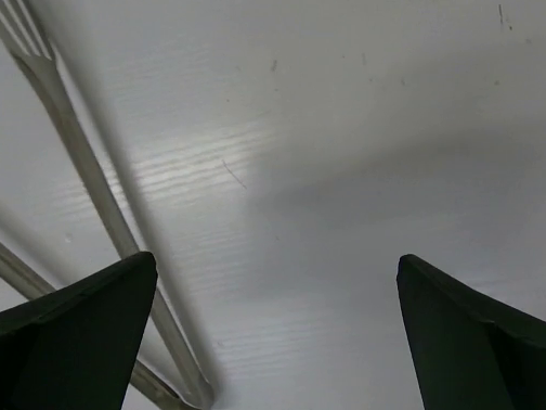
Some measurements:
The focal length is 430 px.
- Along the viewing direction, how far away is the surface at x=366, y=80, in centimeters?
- 21.6 cm
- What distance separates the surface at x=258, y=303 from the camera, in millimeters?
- 241 mm
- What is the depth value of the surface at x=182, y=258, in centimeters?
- 24.2 cm
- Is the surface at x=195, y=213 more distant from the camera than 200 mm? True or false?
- True
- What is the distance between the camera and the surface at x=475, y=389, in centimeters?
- 8.5 cm
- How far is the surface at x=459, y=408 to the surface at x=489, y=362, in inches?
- 0.8 in
